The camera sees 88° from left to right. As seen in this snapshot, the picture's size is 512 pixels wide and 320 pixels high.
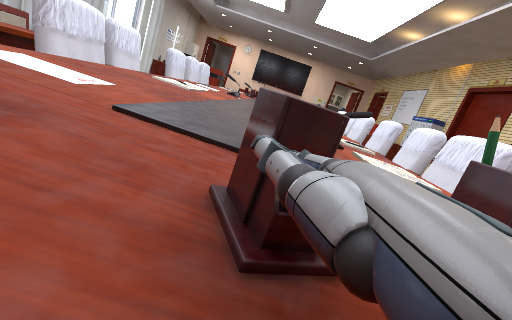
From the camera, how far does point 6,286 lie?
0.131m

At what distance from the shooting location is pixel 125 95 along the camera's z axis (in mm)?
743

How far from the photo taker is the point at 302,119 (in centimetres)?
22.7

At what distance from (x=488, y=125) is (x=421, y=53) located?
1872 mm

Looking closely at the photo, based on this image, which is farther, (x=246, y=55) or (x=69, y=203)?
(x=246, y=55)

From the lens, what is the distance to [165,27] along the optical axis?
745.4cm

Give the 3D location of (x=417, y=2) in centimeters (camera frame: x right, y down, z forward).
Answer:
(237.5, -231.6, 394.2)

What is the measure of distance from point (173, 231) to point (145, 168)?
12.9 cm

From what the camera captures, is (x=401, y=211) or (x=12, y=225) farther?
(x=12, y=225)

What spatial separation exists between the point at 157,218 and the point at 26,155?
148 mm

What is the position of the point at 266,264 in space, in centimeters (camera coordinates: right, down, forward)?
(0.8, 7.8, 20.0)

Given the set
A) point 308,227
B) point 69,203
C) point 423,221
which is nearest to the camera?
point 423,221

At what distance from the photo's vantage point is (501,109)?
4.170 m

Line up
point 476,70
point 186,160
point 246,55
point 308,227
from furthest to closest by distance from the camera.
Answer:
point 246,55
point 476,70
point 186,160
point 308,227

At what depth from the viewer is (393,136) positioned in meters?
3.080

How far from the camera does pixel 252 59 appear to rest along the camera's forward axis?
32.583ft

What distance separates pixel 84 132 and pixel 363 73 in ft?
32.792

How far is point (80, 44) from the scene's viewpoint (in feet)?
6.259

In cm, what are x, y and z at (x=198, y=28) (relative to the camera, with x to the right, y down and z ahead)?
(-210.5, -481.5, 981.6)

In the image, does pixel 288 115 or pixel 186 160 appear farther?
pixel 186 160

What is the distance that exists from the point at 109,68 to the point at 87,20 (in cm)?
97.2

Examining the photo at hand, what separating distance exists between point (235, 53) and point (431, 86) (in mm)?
6504

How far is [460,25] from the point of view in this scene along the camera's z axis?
3668 millimetres
